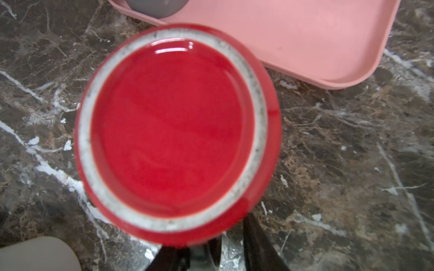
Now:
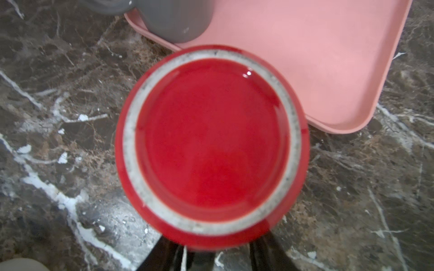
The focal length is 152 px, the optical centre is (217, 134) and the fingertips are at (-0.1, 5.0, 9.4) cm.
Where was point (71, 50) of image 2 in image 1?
[62, 42]
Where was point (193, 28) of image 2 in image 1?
out of view
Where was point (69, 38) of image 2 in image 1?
[59, 30]
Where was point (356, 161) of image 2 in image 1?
[362, 117]
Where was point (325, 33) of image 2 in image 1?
out of view
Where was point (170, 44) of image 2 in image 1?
[155, 19]
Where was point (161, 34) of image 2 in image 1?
[145, 11]
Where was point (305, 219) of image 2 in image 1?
[308, 182]
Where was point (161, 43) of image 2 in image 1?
[147, 20]
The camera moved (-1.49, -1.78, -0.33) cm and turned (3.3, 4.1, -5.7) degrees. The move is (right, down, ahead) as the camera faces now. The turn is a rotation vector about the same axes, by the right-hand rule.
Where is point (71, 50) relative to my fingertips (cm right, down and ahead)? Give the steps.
Match in image 1: (62, 42)
Lens distortion: small
With the camera's turn undone = (62, 42) rotated by (-3.3, -4.1, 5.7) degrees = (55, 31)
Parallax in y = 31 - 50 = -19 px
Pixels from centre = 31 - 134 = -103 px
Depth = (focal length * move down - pixels from centre * move ahead) / parallax = (152 * (-1.78) - (-103) * (-0.33)) / (-19) = (-270.56 - 33.99) / (-19) = -304.55 / (-19) = 16.0 cm
Right of the camera ~ -15.4 cm
Down from the camera ~ -8.3 cm
Offset = (right, down, depth) - fingertips = (-15.4, -8.3, 16.0) - (-0.1, 5.0, 9.4) = (-15.3, -13.3, 6.6) cm
Would closing now pinch that exact spot? no
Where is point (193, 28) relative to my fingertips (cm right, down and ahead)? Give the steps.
Match in image 1: out of view, so can't triangulate
Depth ~ 15.2 cm
Right of the camera ~ -2.3 cm
Down from the camera ~ -9.9 cm
Offset = (right, down, depth) - fingertips = (-2.3, -9.9, 15.2) - (-0.1, 5.0, 9.4) = (-2.2, -14.9, 5.8) cm
Would closing now pinch that exact spot? no
